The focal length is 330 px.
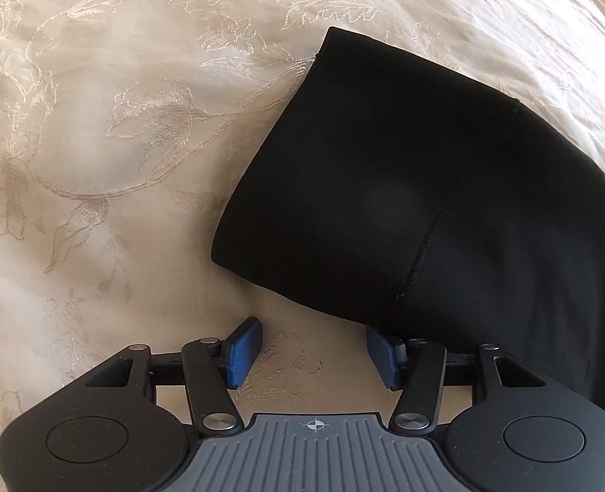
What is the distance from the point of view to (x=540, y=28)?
0.245 meters

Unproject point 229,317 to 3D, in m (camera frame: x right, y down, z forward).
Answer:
(-0.030, 0.028, 0.125)

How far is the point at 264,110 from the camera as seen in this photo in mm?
146

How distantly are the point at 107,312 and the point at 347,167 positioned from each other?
117mm

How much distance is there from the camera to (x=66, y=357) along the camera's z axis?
0.108 m

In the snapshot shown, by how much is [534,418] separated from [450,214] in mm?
90

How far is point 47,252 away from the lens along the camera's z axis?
11.5cm

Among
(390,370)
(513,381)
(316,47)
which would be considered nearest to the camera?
(513,381)

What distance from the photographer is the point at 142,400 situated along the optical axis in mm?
63

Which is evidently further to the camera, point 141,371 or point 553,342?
point 553,342

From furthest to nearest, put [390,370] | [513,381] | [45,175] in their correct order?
[45,175], [390,370], [513,381]

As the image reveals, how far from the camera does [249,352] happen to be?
106mm

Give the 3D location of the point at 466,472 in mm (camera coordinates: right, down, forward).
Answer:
(29, 40, 41)

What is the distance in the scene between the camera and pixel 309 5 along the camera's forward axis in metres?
0.175

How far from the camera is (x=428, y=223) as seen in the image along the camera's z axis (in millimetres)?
121

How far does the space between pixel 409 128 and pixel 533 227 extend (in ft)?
0.259

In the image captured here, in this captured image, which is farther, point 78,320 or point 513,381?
point 78,320

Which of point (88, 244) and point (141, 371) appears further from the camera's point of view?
point (88, 244)

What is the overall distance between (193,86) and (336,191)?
0.093m

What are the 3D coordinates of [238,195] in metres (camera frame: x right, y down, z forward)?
(-0.025, -0.020, 0.121)

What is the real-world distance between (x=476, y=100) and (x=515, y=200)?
0.053 meters

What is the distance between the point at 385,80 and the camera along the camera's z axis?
131mm

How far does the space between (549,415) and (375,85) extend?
0.459ft
